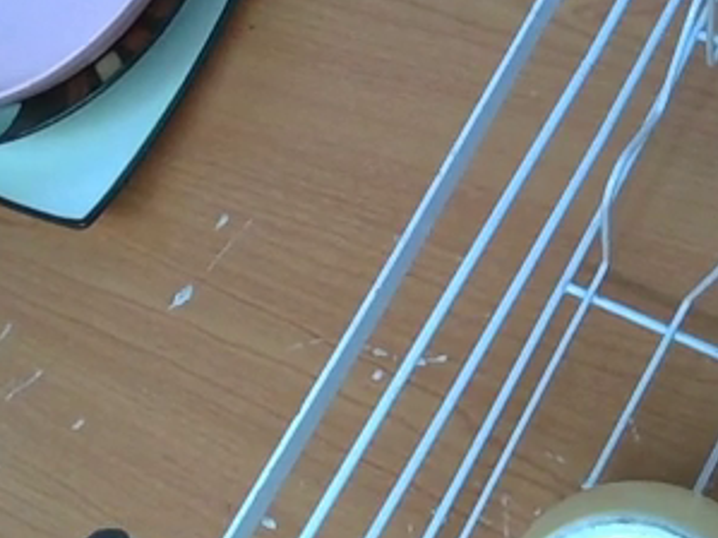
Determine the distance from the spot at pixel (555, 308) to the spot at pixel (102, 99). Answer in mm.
238
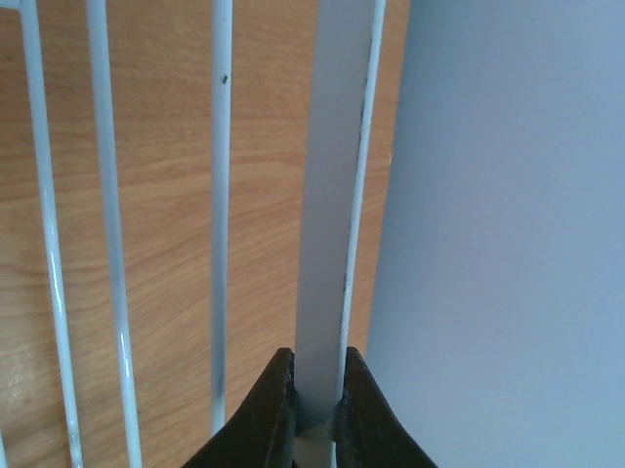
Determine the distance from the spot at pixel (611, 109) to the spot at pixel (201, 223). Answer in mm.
282
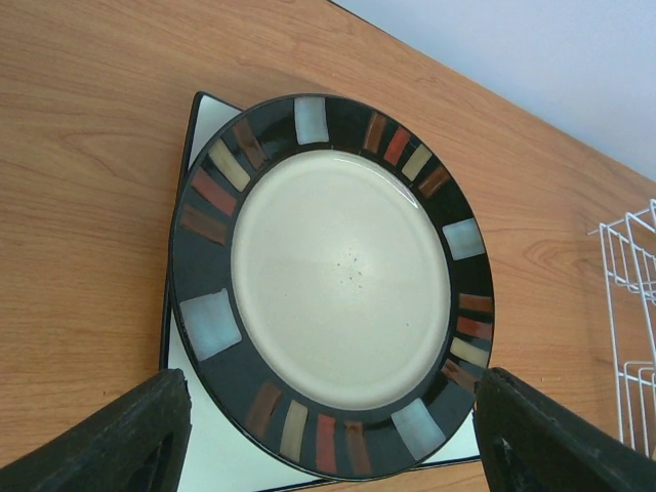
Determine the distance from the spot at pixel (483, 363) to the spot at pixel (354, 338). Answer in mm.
96
